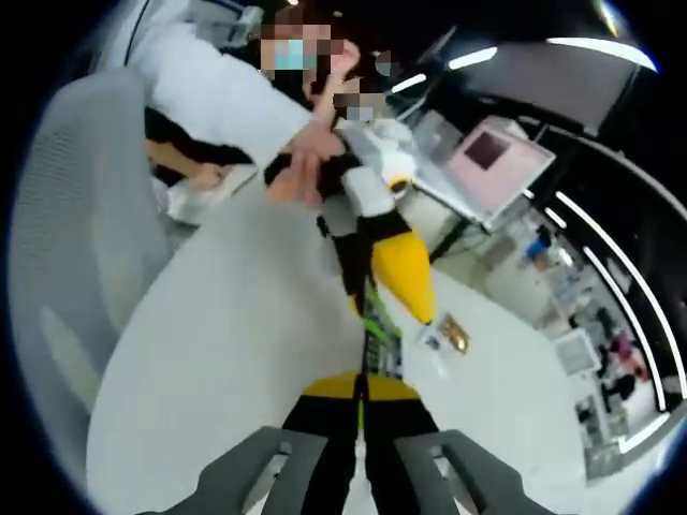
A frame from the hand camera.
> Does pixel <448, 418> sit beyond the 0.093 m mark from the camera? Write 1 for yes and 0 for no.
1
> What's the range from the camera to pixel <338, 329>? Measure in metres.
About 0.234 m
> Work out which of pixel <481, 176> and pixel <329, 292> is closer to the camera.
Pixel <329, 292>
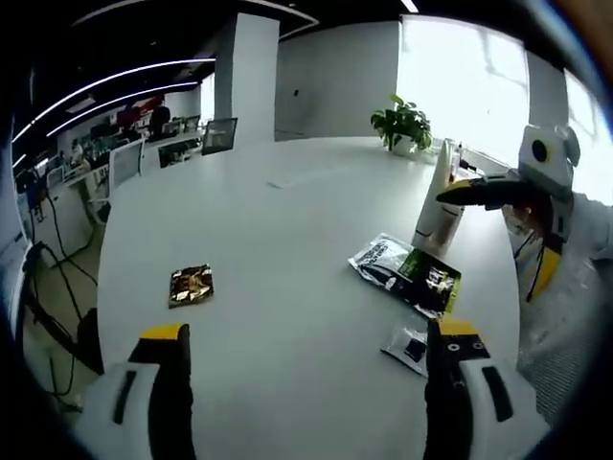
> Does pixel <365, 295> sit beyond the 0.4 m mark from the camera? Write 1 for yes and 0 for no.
0
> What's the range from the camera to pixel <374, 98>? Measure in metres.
About 2.205 m
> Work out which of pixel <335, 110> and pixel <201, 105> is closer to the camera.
Pixel <335, 110>
